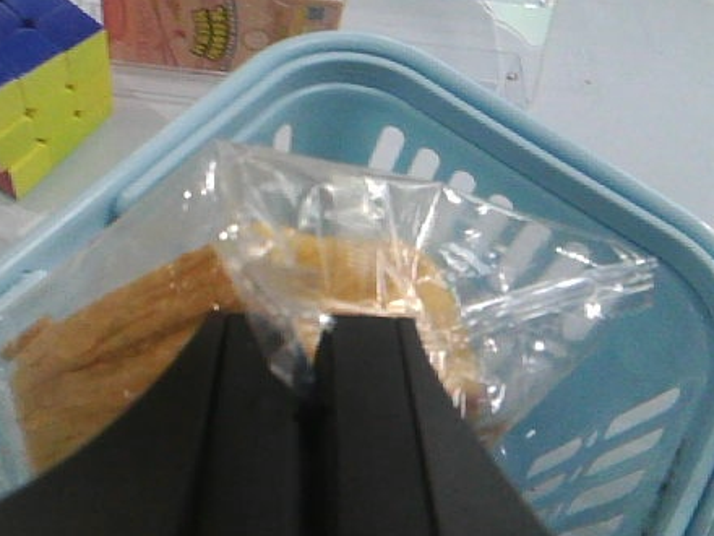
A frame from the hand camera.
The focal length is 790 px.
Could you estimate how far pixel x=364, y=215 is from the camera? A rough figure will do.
16 centimeters
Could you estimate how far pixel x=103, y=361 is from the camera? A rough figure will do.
14 centimeters
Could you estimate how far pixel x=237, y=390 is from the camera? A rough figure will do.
10 centimeters
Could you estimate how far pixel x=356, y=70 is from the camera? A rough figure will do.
34 centimeters
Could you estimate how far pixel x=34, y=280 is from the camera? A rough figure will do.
25 centimeters
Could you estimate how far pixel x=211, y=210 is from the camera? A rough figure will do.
15 centimeters
